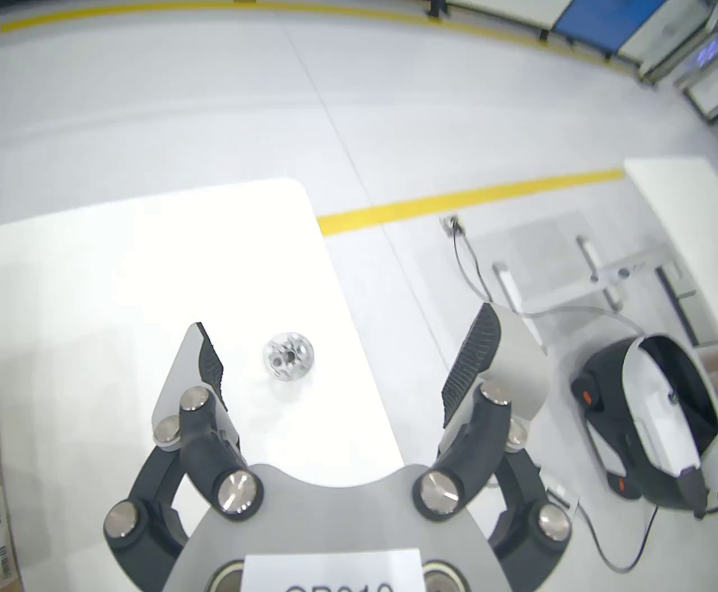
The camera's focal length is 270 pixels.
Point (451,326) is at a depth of 1.024 metres.
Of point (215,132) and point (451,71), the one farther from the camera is point (451,71).
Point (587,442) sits 1.072 metres from the camera.
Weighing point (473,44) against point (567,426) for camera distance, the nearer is point (567,426).
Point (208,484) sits 0.064 metres from the camera.
